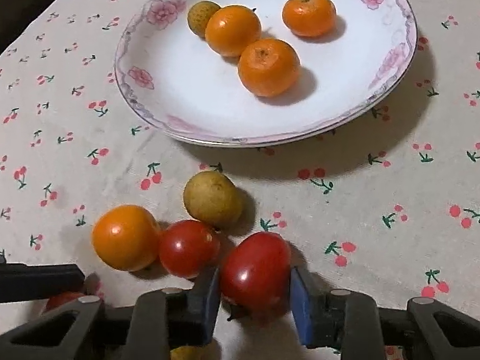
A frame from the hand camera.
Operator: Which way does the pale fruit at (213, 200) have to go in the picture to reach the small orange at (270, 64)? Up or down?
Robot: up
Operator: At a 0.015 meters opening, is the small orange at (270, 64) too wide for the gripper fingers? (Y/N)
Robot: Y
